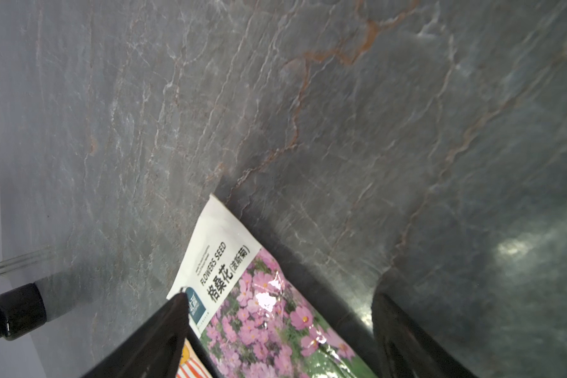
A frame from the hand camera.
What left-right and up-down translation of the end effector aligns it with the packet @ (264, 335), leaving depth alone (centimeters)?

left 0.8 / down 3.7

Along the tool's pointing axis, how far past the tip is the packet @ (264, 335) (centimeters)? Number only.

1.1

